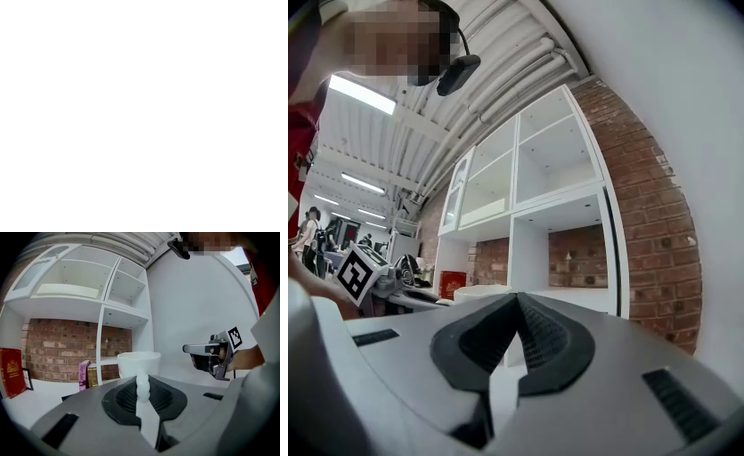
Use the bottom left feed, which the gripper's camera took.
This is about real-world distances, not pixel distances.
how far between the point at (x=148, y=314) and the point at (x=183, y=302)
Around 45.5 cm.
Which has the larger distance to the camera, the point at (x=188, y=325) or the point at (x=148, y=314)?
The point at (x=188, y=325).
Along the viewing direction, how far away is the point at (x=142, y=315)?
Around 37.3 cm.
